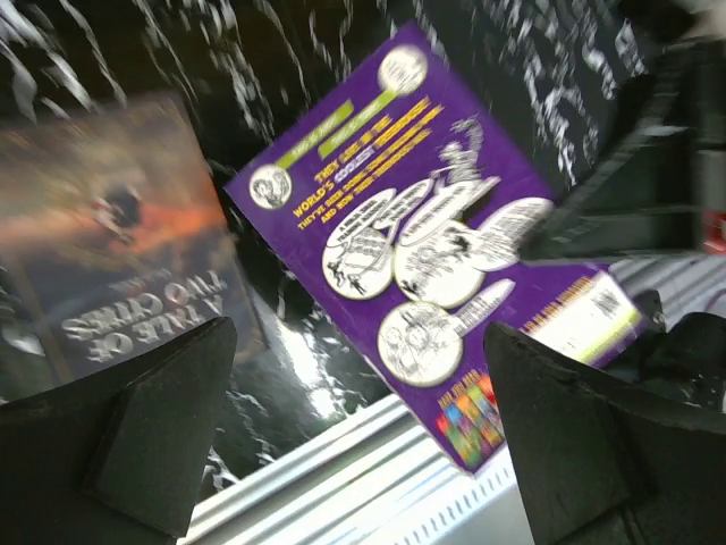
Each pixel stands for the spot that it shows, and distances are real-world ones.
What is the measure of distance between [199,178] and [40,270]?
0.399ft

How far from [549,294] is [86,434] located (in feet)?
0.675

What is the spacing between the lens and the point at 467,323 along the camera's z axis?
0.223m

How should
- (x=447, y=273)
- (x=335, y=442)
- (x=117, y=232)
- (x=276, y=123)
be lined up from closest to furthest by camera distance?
(x=447, y=273) → (x=117, y=232) → (x=276, y=123) → (x=335, y=442)

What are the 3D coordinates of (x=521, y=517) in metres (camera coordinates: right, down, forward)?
(0.179, 0.276, 0.502)

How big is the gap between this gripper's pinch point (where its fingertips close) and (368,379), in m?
0.282

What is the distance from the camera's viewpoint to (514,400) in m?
0.123

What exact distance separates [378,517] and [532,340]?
14.87 inches

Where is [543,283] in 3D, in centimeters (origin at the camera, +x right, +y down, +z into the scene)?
(9.1, 0.3, 22.3)

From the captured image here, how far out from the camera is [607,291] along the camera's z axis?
0.727 ft

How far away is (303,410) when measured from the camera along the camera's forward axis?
398 millimetres

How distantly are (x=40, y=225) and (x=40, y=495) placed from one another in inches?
11.32

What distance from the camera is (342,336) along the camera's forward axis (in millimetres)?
406

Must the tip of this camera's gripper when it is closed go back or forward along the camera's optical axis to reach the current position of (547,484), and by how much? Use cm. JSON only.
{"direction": "back", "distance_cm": 4.8}

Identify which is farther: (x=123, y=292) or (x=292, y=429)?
(x=292, y=429)

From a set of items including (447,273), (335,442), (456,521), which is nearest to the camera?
(447,273)

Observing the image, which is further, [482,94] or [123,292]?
[482,94]

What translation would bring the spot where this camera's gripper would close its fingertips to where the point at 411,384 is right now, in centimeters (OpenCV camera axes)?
(2.5, 3.5, 7.3)

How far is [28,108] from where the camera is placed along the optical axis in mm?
304

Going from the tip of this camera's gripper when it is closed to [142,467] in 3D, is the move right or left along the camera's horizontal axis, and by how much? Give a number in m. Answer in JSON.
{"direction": "left", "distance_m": 0.044}

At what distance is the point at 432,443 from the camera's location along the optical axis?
45.2cm

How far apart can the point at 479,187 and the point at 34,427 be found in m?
0.208

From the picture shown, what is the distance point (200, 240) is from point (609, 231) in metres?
0.271

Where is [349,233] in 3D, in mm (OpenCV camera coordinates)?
(-8, -23, 235)

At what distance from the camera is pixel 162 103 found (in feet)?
1.038

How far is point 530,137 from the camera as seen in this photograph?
47.1cm

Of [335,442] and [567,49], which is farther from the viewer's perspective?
[567,49]
